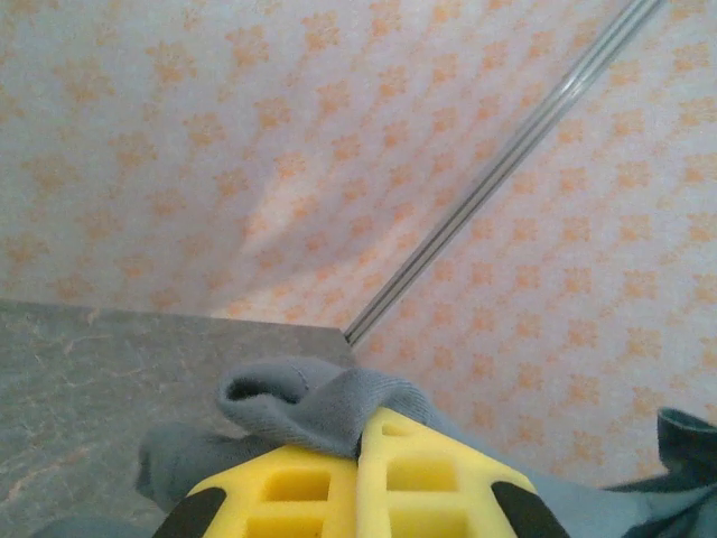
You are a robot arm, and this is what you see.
Which sits in front relative to the camera, the surface at (615, 466) or the surface at (28, 130)?
(a) the surface at (615, 466)
(b) the surface at (28, 130)
b
How far does the camera sit from the surface at (188, 147)?
(a) 282 mm
(b) 2537 mm
(c) 1221 mm
(d) 587 mm
d
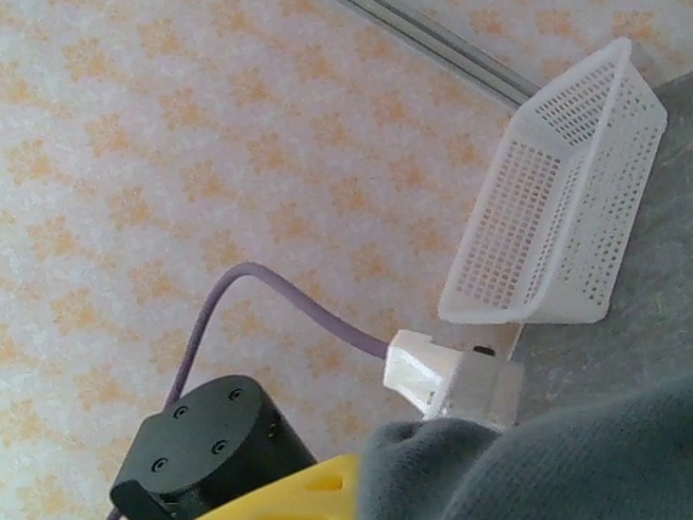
How far does the camera sit from the surface at (430, 32)?
(a) 797 mm
(b) 91 mm
(c) 187 mm
(d) 386 mm
a
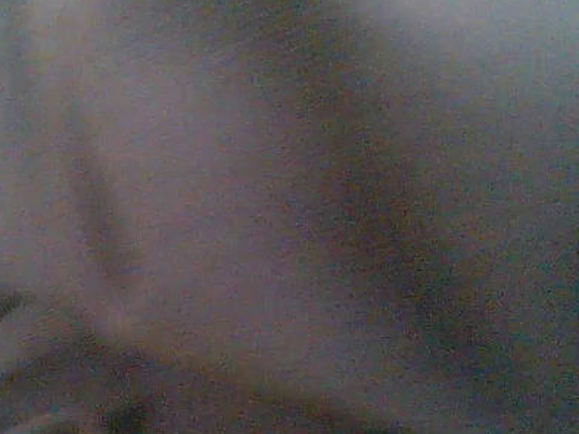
How far does the camera sit from the surface at (516, 271)?
(a) 37 mm
(b) 18 mm
(c) 77 mm
c
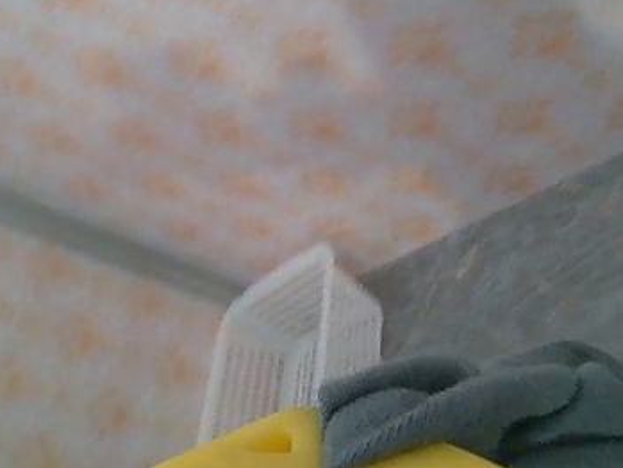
How far does the camera sit from the surface at (477, 199)?
(a) 374 mm
(b) 713 mm
b
